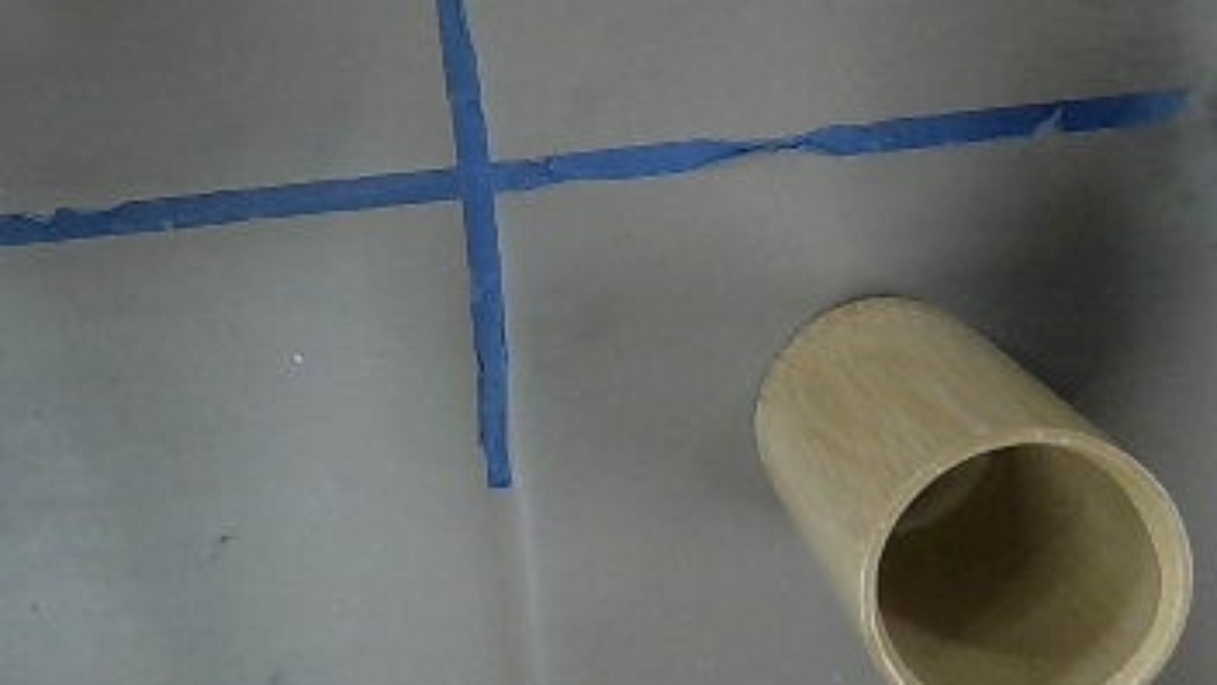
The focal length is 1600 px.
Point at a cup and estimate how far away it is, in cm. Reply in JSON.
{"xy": [1007, 565], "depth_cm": 47.1}
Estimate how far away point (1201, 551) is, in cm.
52.2
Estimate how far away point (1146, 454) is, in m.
0.52
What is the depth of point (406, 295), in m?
0.51
